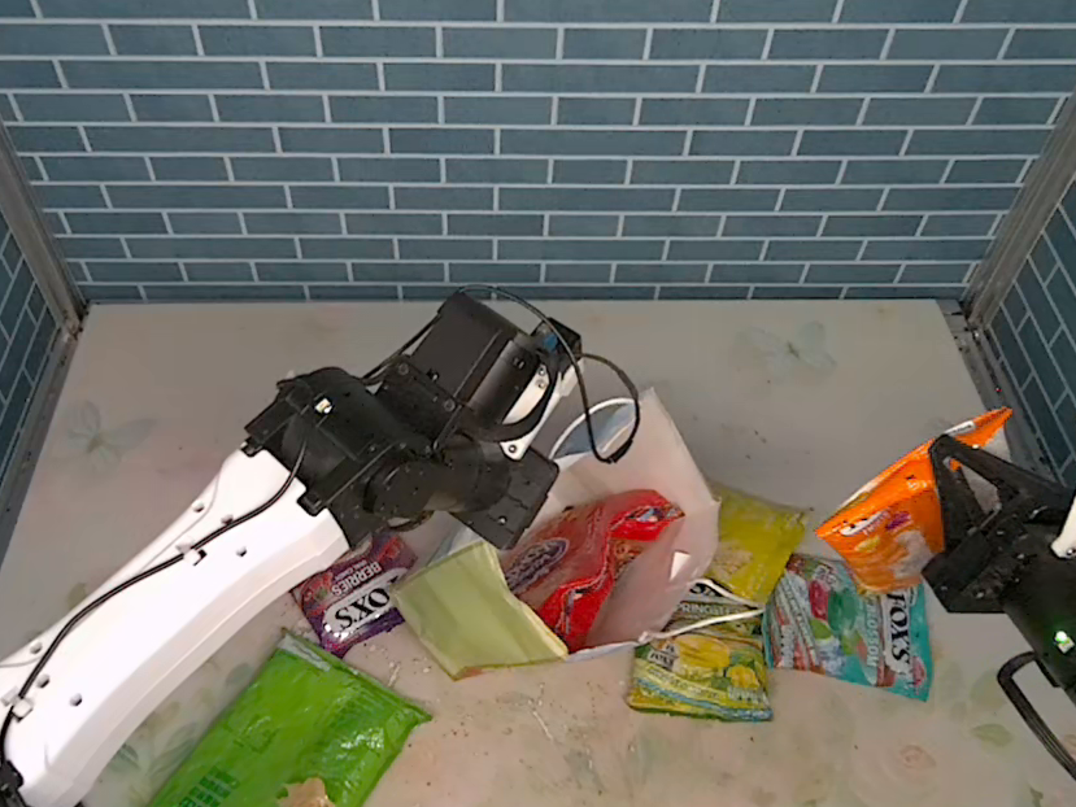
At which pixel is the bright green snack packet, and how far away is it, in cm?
(260, 799), 80.4 cm
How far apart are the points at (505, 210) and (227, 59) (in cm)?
35.8
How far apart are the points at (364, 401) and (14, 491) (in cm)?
78.7
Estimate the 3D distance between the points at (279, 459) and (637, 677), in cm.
55.3
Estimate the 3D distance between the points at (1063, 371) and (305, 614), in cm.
90.4
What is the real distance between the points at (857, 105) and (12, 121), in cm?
93.1
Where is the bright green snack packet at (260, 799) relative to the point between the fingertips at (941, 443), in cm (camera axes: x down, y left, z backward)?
31.3, 46.4, -23.2
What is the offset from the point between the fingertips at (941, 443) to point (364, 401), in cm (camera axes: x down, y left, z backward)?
-2.6, 33.6, 7.9
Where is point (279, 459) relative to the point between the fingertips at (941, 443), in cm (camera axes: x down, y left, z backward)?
0.3, 37.4, 10.1
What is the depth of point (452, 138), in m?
1.077
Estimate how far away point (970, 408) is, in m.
1.158
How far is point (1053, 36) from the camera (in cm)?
98.7
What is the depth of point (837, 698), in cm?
91.0
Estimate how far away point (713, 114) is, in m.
1.054
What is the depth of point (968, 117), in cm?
106.7
